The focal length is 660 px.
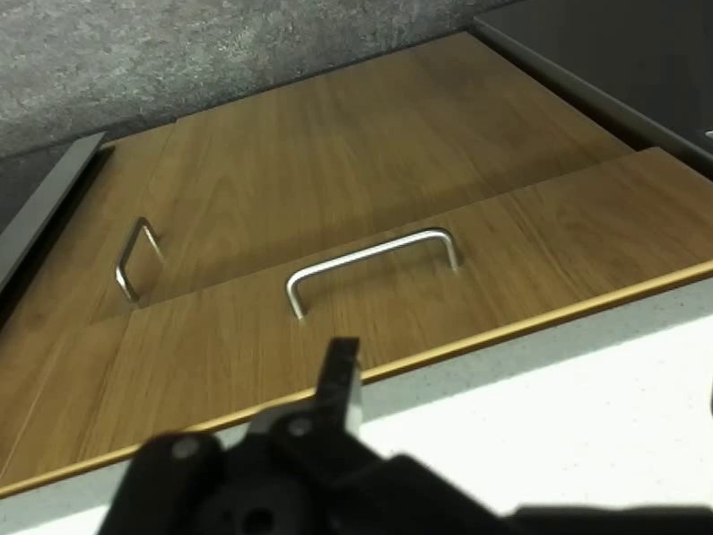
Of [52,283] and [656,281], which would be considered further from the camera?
[52,283]

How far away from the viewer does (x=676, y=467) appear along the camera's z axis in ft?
1.17

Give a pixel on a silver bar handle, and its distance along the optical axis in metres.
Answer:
[370, 252], 0.401 metres

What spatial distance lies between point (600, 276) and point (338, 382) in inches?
10.61

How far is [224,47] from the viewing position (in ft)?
3.47

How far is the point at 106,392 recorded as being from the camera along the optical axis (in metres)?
0.41

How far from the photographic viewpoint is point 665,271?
0.35 meters

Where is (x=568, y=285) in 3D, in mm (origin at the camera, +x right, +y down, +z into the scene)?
(120, 10, 364)

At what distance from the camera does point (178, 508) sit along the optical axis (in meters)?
0.10

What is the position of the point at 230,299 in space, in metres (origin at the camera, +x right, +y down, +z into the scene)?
(-0.086, 0.022, 0.461)

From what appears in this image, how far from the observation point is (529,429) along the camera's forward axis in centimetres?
32.9

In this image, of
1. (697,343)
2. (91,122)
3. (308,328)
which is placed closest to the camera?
(697,343)

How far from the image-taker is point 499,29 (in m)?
0.84

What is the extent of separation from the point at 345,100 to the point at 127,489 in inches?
30.53

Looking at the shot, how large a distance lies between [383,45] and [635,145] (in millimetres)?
627

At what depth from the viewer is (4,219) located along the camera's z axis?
74.1 centimetres

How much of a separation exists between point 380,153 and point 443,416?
0.38 m

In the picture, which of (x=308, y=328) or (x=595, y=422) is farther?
(x=308, y=328)
